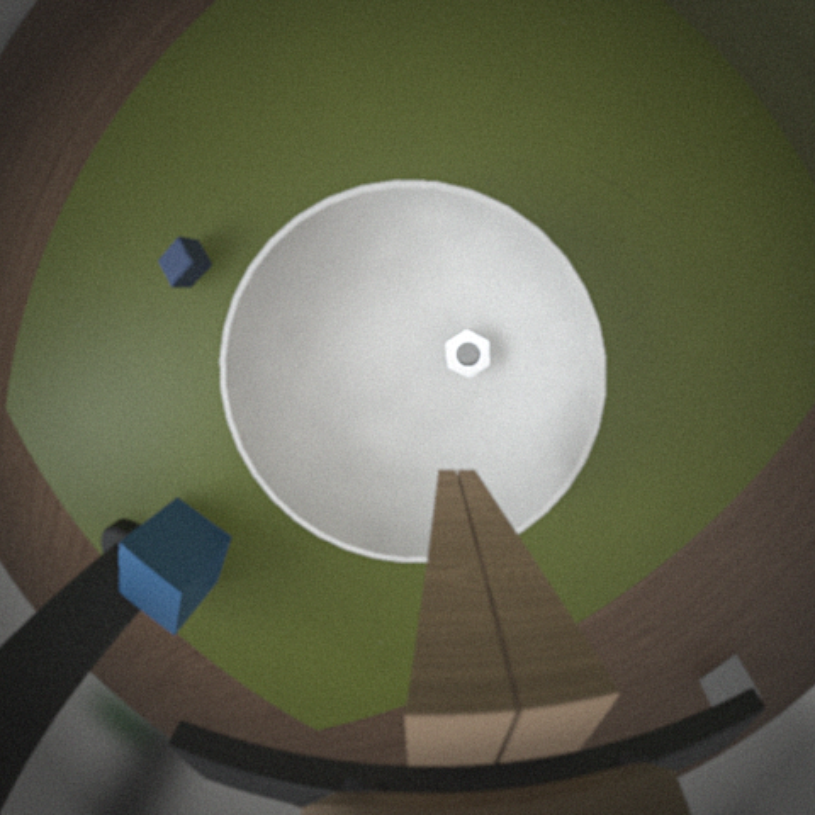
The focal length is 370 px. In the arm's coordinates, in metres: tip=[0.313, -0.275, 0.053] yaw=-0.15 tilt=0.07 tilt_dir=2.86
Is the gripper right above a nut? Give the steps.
Nut: pixel (472, 367)
Going straight down, the gripper lands at: (456, 429)
Gap right in the image ≈ 0.007 m
Gap up in the image ≈ 0.034 m
Image right, in the arm's axes = (cos(yaw), sin(yaw)) = (cos(-0.15), sin(-0.15)) = (0.989, -0.149)
Image up, in the arm's axes = (-sin(yaw), cos(yaw)) = (0.149, 0.989)
Move = gap right · image right + gap up · image up = 0.007 · (0.989, -0.149) + 0.034 · (0.149, 0.989) = (0.012, 0.033) m
Target = tip + move = (0.313, -0.275) + (0.012, 0.033) = (0.325, -0.242) m
Length of the move = √(0.012² + 0.033²) = 0.035 m
Lined up (within 0.02 m)? 0.035 ≥ 0.02, so no
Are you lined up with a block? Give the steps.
Block: pixel (185, 262)
Going straight down, the gripper lands at: (456, 429)
Gap right in the image ≈ -0.146 m
Gap up in the image ≈ 0.095 m
Image right, in the arm's axes = (cos(yaw), sin(yaw)) = (cos(-0.15), sin(-0.15)) = (0.989, -0.149)
Image up, in the arm's axes = (-sin(yaw), cos(yaw)) = (0.149, 0.989)
Move = gap right · image right + gap up · image up = -0.146 · (0.989, -0.149) + 0.095 · (0.149, 0.989) = (-0.130, 0.116) m
Target = tip + move = (0.313, -0.275) + (-0.130, 0.116) = (0.183, -0.159) m
Length of the move = √((-0.130)² + 0.116²) = 0.174 m
Lined up (within 0.02 m)? 0.174 ≥ 0.02, so no
